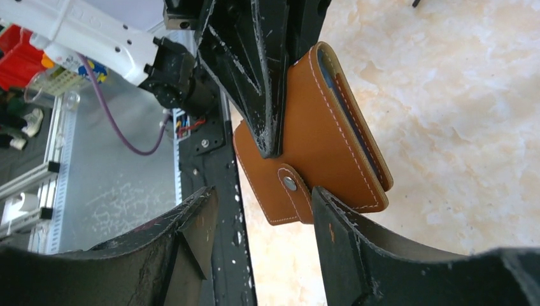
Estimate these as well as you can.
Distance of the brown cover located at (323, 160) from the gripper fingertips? Around 4 cm, I'd say.
